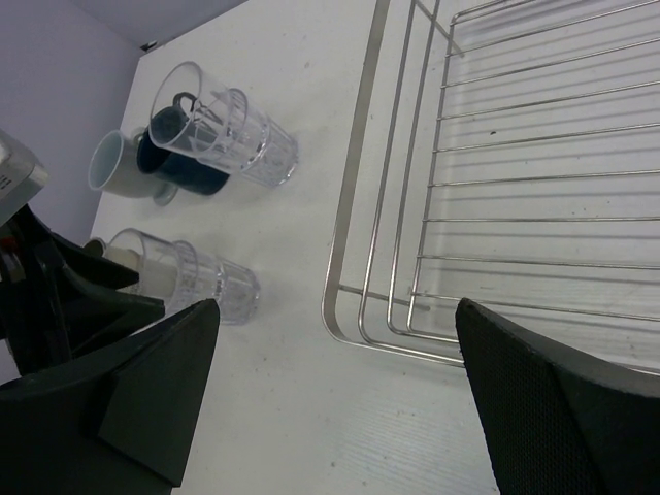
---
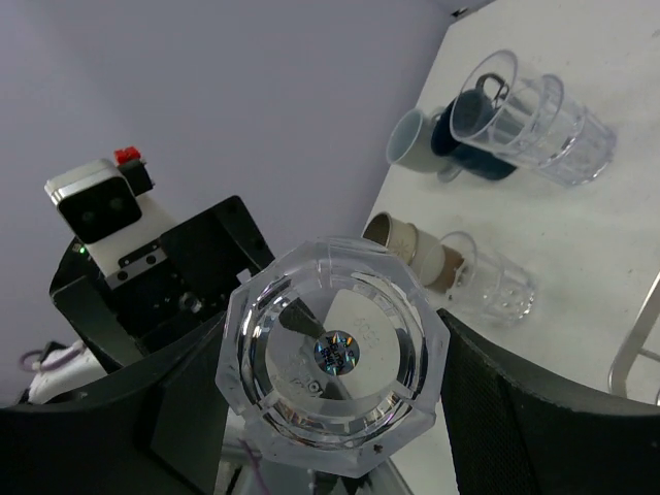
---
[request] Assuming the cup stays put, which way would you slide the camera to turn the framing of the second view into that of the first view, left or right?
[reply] Right
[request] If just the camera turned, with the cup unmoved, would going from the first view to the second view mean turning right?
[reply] No
